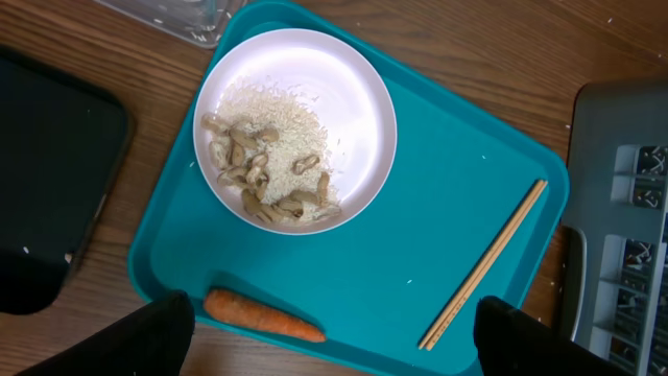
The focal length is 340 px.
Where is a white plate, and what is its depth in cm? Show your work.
Position in the image: (300, 56)
Edge pixels: (294, 29), (294, 233)
Size in the image = 233 − 29 = 204 px
True size ≈ 18.4 cm
Depth = focal length × true size / size in the image = 340 × 18.4 / 204 = 30.7 cm
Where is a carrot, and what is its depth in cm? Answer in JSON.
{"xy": [237, 311], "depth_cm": 30.7}
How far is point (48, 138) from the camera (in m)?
0.282
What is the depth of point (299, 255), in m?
0.342
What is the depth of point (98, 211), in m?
0.292
